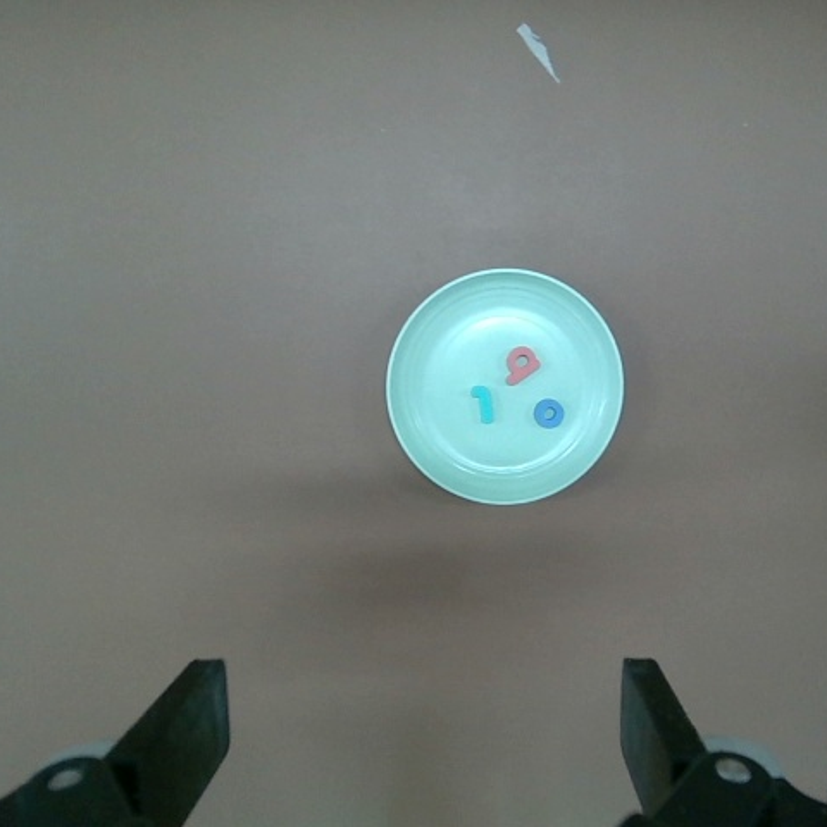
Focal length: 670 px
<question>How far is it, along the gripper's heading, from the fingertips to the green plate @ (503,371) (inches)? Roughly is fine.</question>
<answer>About 16 inches, forward only.</answer>
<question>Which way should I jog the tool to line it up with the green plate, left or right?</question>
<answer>The answer is right.</answer>
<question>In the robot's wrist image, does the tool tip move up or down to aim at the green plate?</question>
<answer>Nudge it up.</answer>
